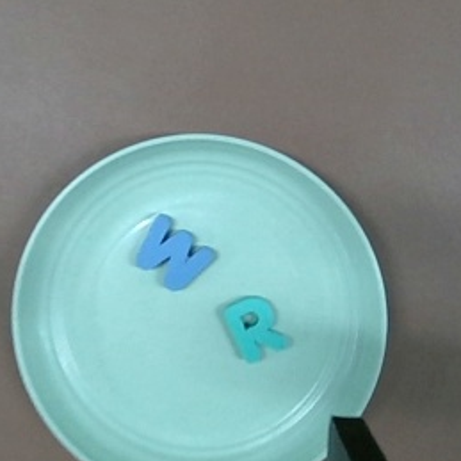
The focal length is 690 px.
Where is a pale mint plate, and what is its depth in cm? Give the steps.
Position in the image: (137, 378)
Opposite edges: (13, 319), (385, 319)
Apparent size = 385 - 13 = 372 px
Real size ≈ 20.0 cm
Depth = focal length · real size / apparent size = 690 · 20.0 / 372 = 37.1 cm
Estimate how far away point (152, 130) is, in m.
0.395
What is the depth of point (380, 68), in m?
0.385
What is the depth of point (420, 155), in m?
0.385
